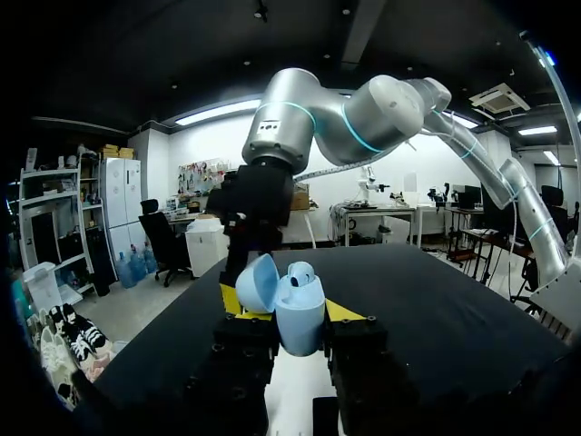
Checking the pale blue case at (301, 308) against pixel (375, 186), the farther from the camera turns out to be pixel (375, 186).
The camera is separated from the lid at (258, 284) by 0.09 m.
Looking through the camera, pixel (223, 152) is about 3.00 m away.
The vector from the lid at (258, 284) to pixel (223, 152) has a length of 3.52 m.
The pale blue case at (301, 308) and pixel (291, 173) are 0.20 m apart.
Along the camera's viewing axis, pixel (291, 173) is 0.25 m out.
